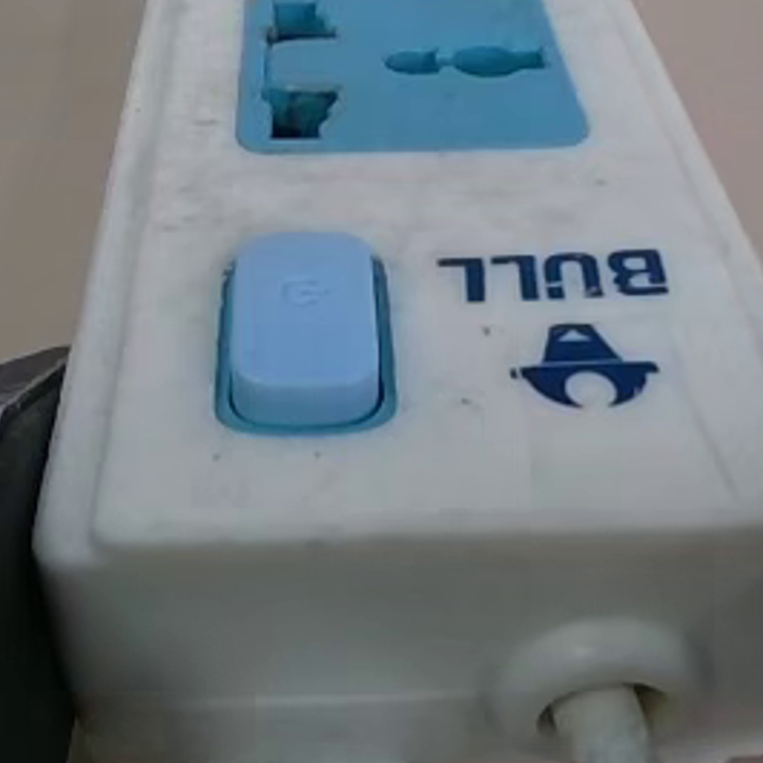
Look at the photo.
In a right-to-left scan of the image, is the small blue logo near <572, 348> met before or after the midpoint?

before

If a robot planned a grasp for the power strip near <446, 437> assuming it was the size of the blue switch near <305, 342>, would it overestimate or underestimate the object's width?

underestimate

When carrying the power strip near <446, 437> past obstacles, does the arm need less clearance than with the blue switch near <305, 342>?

no

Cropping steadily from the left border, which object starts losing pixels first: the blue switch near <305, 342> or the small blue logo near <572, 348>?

the blue switch

